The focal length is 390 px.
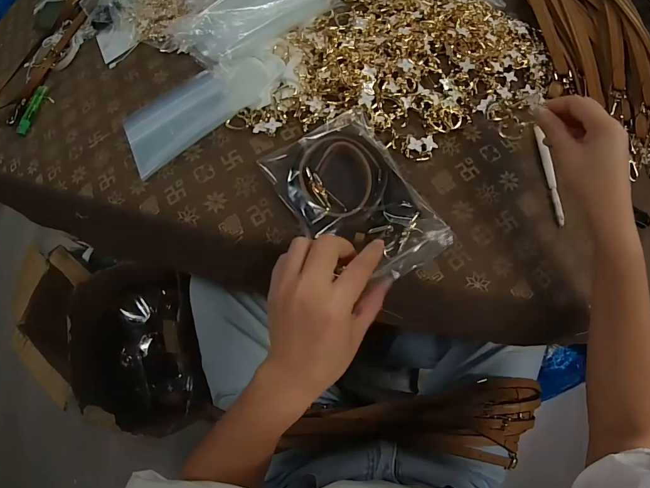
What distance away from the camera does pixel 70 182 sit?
37.0cm

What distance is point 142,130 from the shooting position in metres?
0.38

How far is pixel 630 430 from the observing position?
0.23 metres

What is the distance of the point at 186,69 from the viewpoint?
41.2 centimetres

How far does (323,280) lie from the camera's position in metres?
0.27

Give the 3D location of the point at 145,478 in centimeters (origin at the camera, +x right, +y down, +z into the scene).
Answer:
(-15.6, 18.6, 24.6)

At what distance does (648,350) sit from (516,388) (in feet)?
0.84

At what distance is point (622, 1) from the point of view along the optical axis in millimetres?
339

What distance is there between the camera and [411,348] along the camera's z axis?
695mm

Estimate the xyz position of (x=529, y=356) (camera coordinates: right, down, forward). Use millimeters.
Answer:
(291, 167, 485)

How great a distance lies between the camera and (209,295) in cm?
54.3

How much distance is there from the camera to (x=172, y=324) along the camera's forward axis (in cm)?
63.5

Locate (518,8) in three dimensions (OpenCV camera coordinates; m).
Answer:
(0.267, -0.351, 0.434)

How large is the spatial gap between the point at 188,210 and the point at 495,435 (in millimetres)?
464
